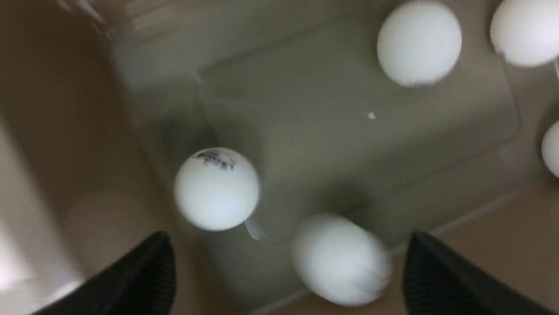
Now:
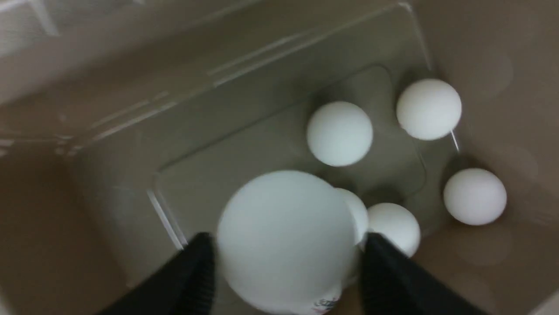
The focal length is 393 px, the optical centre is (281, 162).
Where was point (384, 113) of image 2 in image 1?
[472, 38]
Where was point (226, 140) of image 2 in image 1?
[277, 44]
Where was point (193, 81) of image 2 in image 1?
out of view
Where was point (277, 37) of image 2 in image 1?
out of view
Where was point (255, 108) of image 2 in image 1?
[315, 9]
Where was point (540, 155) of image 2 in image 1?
out of view
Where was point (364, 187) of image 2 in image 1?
[440, 126]
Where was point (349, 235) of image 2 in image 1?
moved
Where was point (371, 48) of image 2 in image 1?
out of view
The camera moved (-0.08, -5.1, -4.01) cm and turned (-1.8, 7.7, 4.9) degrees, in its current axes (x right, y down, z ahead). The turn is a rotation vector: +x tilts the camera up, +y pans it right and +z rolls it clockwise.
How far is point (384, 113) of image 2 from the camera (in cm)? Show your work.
Match in image 1: (472, 38)
Lens distortion: small
Without the rotation = (472, 38) rotated by (1.8, -7.7, -4.9) degrees = (401, 18)
Parallax in y = 18 - 113 = -95 px
Pixels from centre = 18 - 162 = -144 px
Depth = (focal length · move down - pixels from centre · move ahead) / parallax = (393 · (-5.1) - (-144) · (-4.01)) / (-95) = (-2004.3 - 577.44) / (-95) = -2581.74 / (-95) = 27.2 cm
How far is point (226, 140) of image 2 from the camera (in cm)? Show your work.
Match in image 1: (277, 44)
Lens distortion: small
Without the rotation = (277, 44) rotated by (1.8, -7.7, -4.9) degrees = (213, 32)
Parallax in y = 32 - 140 = -108 px
Pixels from centre = 32 - 162 = -130 px
Depth = (focal length · move down - pixels from centre · move ahead) / parallax = (393 · (-5.1) - (-130) · (-4.01)) / (-108) = (-2004.3 - 521.3) / (-108) = -2525.6 / (-108) = 23.4 cm
